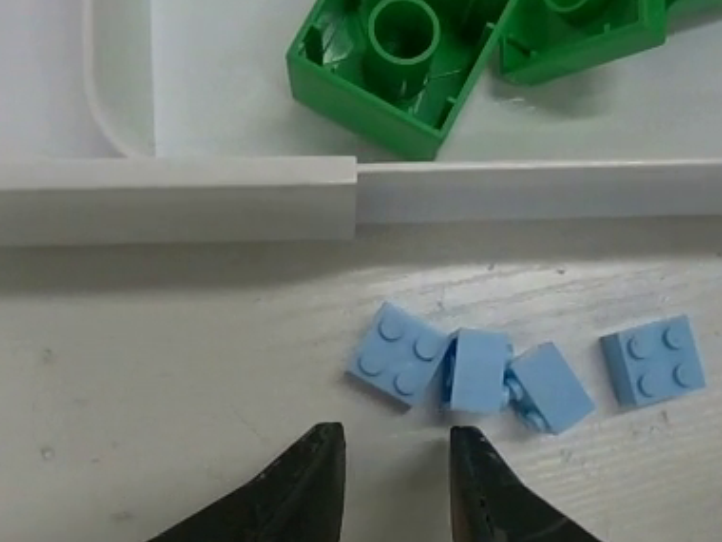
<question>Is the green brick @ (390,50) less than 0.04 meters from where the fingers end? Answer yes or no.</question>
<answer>no</answer>
